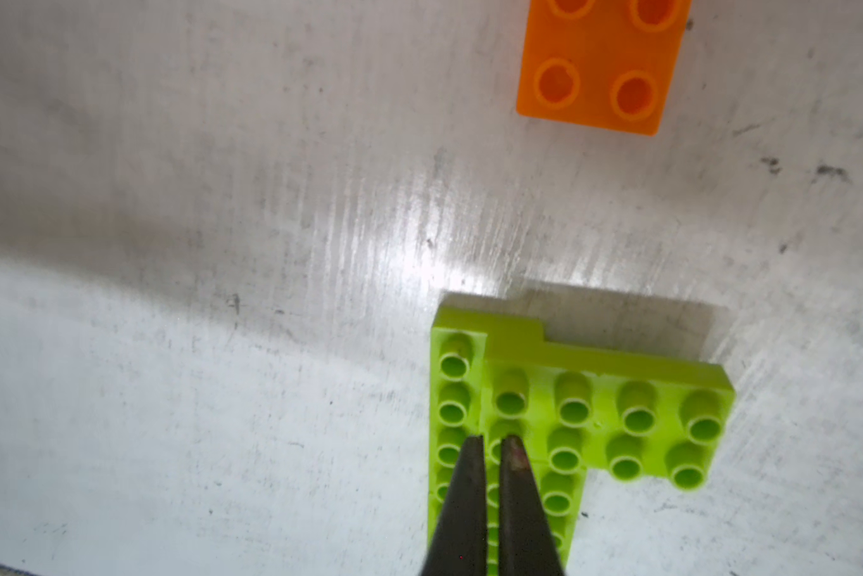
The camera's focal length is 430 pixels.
Query: My fingers vs the lime-green brick at x=629, y=414: how far apart, left to right (cm)? Use a full sentence.
Result: The side-to-side move that centers the gripper on the lime-green brick at x=629, y=414 is 3.8 centimeters to the right.
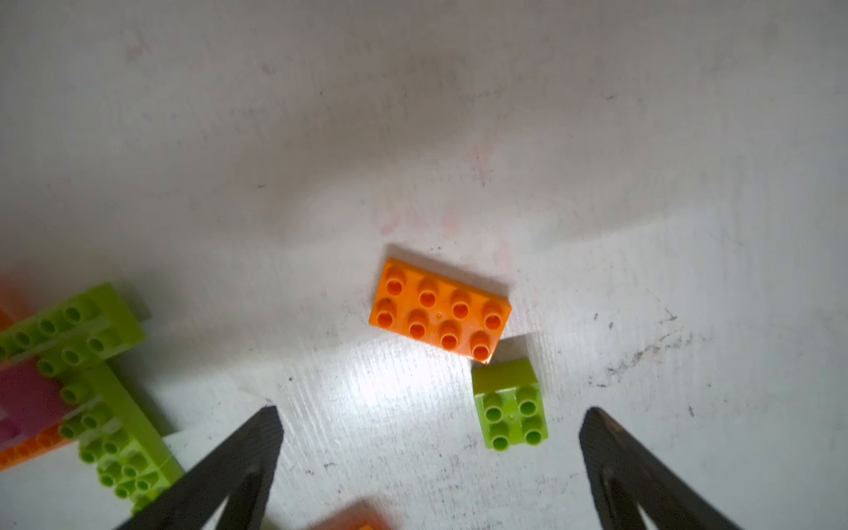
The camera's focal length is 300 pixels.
Query: My fingers vs the small lime-green square plastic brick at x=508, y=396: how far apart, left to right (cm)? Use a full sentence.
Result: The side-to-side move that centers the gripper on the small lime-green square plastic brick at x=508, y=396 is 4.0 centimeters to the right.
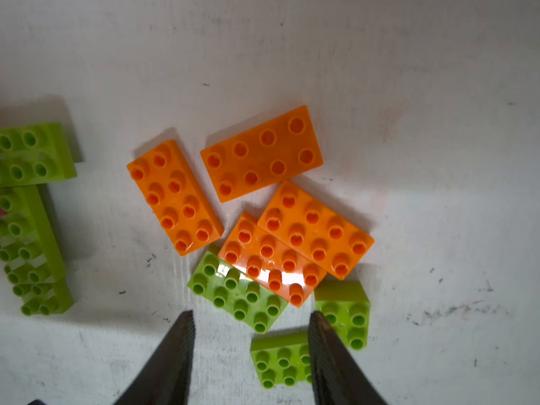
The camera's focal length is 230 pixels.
Query: My fingers vs the green brick at x=218, y=282: how far apart, left to right (cm)? Use a full sentence.
Result: The side-to-side move that centers the gripper on the green brick at x=218, y=282 is 2.2 centimeters to the left.
